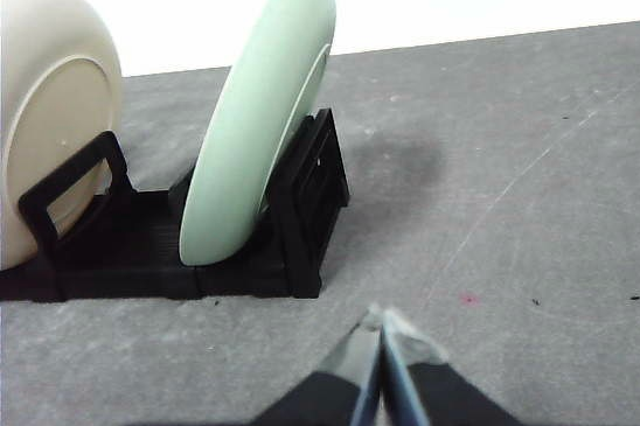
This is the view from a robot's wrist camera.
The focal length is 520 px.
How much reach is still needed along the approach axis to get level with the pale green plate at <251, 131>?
12.6 centimeters
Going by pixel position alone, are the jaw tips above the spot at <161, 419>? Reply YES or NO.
YES
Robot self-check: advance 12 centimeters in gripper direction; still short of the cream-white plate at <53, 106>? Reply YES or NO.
YES
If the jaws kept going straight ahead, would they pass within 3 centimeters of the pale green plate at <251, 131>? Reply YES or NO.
NO
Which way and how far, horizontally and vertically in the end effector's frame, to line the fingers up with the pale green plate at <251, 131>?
6.0 centimeters left, 2.3 centimeters up
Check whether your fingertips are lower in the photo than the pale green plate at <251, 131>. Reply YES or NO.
YES
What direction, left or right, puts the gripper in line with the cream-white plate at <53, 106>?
left
